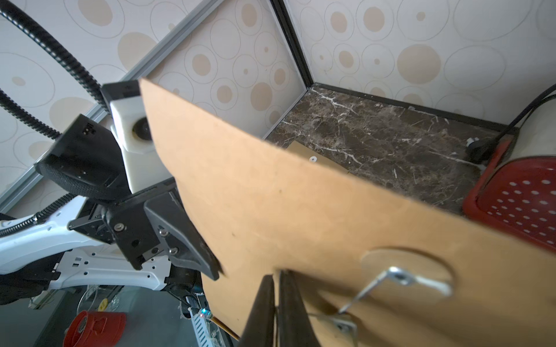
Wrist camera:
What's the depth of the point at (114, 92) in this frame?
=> Maybe 130 mm.
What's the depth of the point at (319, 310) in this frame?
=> Maybe 99 mm.
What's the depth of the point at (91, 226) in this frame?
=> Maybe 249 mm.
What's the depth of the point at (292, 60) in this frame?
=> Maybe 808 mm.
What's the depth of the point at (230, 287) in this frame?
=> Maybe 145 mm.
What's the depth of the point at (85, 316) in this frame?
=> Maybe 606 mm.
